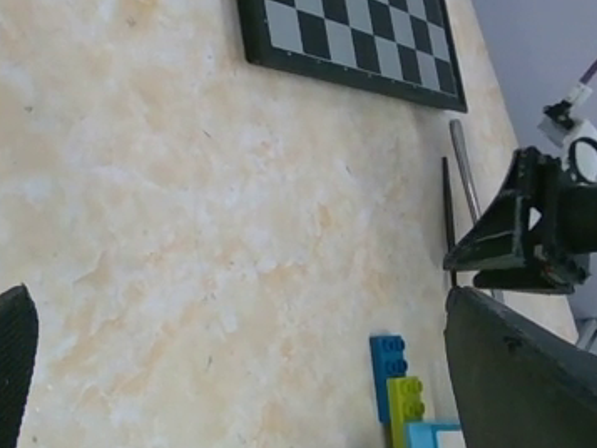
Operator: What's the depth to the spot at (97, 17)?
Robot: 41.1 cm
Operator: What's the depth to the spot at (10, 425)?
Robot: 13.1 cm
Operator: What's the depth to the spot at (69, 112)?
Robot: 38.2 cm
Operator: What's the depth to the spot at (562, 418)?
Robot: 9.7 cm
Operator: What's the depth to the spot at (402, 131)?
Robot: 67.0 cm
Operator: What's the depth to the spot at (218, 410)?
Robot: 42.6 cm
